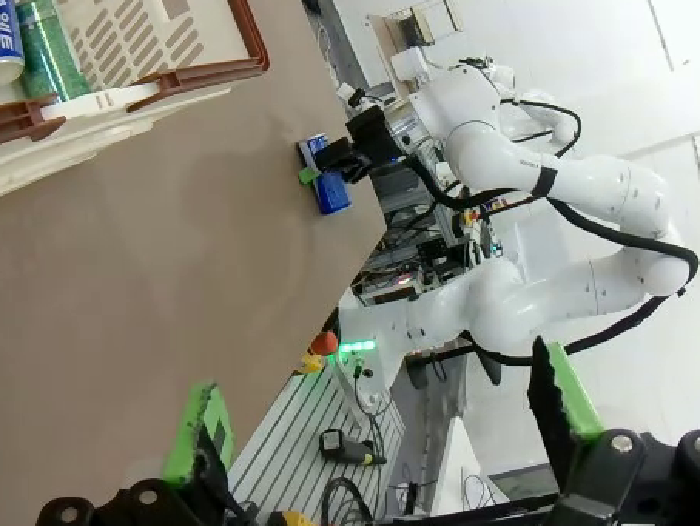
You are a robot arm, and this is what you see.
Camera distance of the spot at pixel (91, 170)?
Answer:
47.8 centimeters.
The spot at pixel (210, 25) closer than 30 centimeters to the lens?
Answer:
Nope.
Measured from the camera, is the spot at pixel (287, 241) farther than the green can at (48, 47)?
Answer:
Yep.
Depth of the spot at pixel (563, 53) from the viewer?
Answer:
385.5 centimeters.
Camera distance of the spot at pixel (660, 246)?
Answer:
82.1 centimeters.
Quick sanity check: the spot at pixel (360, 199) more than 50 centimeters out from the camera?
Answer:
Yep.
